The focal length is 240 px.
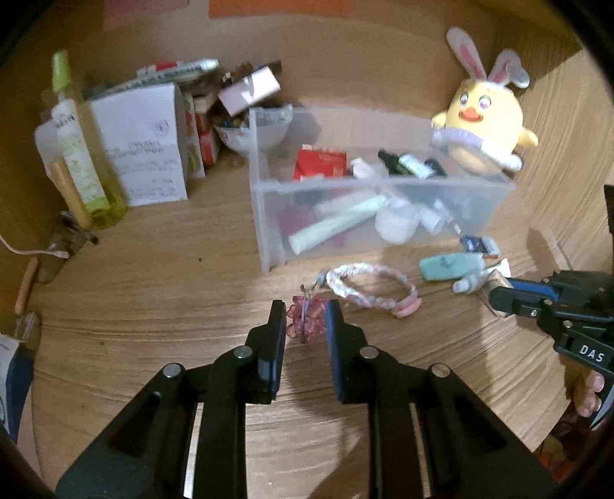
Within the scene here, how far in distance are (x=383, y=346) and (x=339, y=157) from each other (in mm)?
197

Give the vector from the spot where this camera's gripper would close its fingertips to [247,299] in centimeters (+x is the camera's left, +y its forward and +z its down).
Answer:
(4.3, 3.3, 0.2)

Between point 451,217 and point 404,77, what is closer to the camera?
point 451,217

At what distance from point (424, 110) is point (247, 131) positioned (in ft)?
1.115

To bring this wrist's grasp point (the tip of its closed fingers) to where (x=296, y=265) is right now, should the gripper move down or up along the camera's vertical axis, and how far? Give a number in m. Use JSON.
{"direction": "up", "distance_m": 0.021}

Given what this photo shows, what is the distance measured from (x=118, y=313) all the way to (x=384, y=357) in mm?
195

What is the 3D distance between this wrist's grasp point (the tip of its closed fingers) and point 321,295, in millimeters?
39

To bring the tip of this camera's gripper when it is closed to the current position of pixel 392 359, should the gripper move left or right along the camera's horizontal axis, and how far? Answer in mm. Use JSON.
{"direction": "right", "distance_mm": 30}

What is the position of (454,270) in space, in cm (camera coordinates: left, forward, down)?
(-12.6, 17.3, 1.9)

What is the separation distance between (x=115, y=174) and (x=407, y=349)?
1.096ft

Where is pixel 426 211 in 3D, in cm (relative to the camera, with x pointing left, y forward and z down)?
(-9.7, 17.2, -3.0)

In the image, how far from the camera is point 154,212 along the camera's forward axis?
0.734 feet

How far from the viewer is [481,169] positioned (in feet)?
0.698

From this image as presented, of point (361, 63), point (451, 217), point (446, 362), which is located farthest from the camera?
point (361, 63)

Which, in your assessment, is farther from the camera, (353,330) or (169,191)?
(169,191)

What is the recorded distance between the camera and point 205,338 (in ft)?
0.463

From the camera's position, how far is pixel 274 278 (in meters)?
0.178

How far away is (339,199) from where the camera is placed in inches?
5.63

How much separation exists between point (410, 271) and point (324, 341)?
0.096m

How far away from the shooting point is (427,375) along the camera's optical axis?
6.6 centimetres

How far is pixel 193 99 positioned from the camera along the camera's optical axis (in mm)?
199

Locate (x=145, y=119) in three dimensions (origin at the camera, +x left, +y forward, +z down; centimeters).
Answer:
(15.5, 16.3, -12.4)

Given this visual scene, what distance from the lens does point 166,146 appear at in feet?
0.620

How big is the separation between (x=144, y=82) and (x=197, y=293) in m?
0.229

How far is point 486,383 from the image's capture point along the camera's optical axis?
0.383 feet

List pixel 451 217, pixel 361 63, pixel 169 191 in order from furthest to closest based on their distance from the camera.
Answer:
pixel 361 63 > pixel 169 191 > pixel 451 217

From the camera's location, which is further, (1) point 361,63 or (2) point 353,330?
(1) point 361,63
